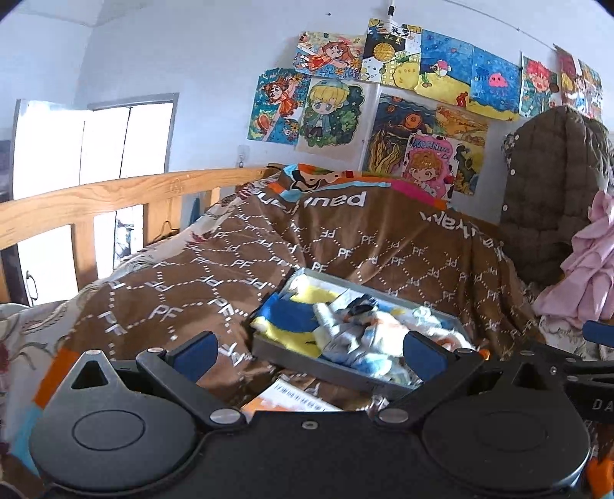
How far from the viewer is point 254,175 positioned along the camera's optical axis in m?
1.000

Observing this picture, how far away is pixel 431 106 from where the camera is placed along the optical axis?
1.033m

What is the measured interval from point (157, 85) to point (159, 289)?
1.556 metres

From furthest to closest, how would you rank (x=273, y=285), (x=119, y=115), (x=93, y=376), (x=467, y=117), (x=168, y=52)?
(x=119, y=115) → (x=168, y=52) → (x=467, y=117) → (x=273, y=285) → (x=93, y=376)

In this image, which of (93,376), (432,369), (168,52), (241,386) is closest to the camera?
(93,376)

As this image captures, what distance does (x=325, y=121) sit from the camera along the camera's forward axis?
1156 millimetres

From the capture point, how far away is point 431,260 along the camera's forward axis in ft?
2.306

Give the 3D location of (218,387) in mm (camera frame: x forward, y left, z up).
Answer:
(272, 97, -129)

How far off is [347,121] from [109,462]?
1.301m

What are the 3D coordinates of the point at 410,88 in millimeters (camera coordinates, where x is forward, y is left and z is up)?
(1025, -432, 765)

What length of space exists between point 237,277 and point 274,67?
1.165m

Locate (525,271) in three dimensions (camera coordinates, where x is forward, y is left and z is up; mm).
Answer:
(744, -697, -22)

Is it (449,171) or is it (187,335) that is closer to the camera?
(187,335)

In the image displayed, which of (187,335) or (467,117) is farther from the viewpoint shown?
(467,117)

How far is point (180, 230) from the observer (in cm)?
64.0

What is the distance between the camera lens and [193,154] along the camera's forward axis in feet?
4.370

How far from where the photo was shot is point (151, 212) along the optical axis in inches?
20.29

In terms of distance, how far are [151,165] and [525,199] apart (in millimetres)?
1825

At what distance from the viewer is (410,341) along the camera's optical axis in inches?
5.03

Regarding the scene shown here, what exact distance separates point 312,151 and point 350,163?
0.593 feet

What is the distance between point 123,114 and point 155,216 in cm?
150.2

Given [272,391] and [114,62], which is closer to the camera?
[272,391]

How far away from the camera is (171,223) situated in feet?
1.948
